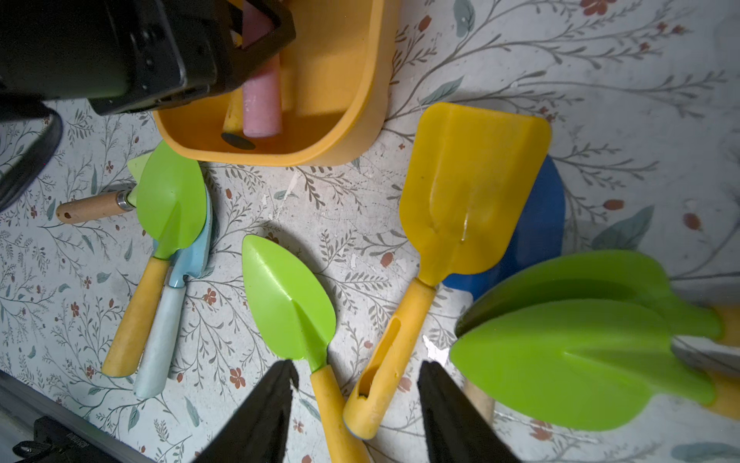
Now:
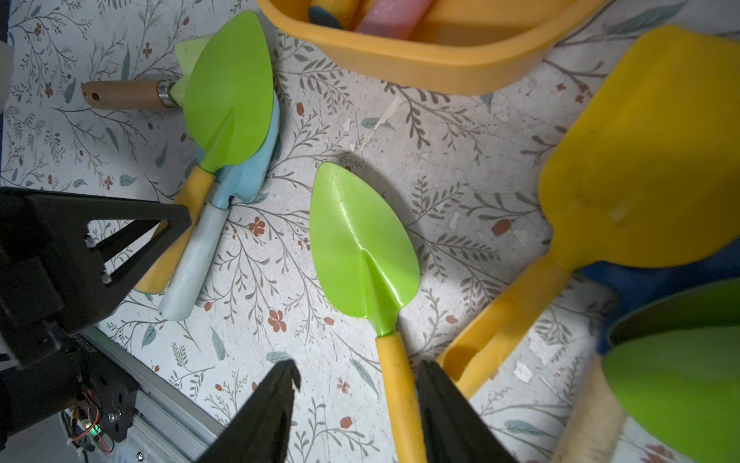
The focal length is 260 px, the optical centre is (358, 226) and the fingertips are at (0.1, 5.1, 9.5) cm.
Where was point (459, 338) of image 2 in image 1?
[371, 360]
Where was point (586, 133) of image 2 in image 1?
[418, 179]
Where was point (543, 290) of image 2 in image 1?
[417, 306]
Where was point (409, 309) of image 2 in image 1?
[335, 343]
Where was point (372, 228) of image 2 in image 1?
[292, 281]
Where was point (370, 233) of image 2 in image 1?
[291, 285]
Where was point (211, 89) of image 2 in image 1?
[157, 192]
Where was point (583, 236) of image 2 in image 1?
[438, 256]
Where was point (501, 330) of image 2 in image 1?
[392, 347]
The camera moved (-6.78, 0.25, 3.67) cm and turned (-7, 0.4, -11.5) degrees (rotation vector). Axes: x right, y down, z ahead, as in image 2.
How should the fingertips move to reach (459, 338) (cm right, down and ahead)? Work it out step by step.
In image 1: (371, 360)
Lens distortion: small
With the camera's turn undone = (371, 360) rotated by (7, -0.4, 11.5) degrees = (346, 322)
Shift in x = 346 − 459 = -113 px
Pixels from centre = 346 − 358 = -12 px
Depth = (focal length × move right − pixels from centre × move ahead) ÷ shift = (260 × (-6.78) − (-12) × 3.67) ÷ (-113) = (-1762.8 − (-44.04)) ÷ (-113) = -1718.76 ÷ (-113) = 15.2 cm
Right of the camera ≈ 5.9 cm
Down from the camera ≈ 6.1 cm
From the fingertips = (right, down, depth) − fingertips = (5.9, 6.1, 15.2) − (0.1, 5.1, 9.5) = (5.8, 1.0, 5.7) cm
Would the fingertips close on that exact spot? no
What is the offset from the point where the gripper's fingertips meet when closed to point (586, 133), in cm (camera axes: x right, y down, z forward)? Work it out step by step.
In image 1: (418, 179)
Lens distortion: small
With the camera's turn undone = (418, 179) rotated by (7, -0.4, 11.5) degrees = (429, 159)
Shift in x = 429 − 586 = -157 px
Pixels from centre = 429 − 358 = 71 px
Depth = (focal length × move right − pixels from centre × move ahead) ÷ shift = (260 × (-6.78) − 71 × 3.67) ÷ (-157) = (-1762.8 − 260.57) ÷ (-157) = -2023.37 ÷ (-157) = 12.9 cm
Right of the camera ≈ 11.4 cm
Down from the camera ≈ -4.3 cm
From the fingertips = (right, down, depth) − fingertips = (11.4, -4.3, 12.9) − (0.1, 5.1, 9.5) = (11.3, -9.4, 3.4) cm
Would the fingertips close on that exact spot? no
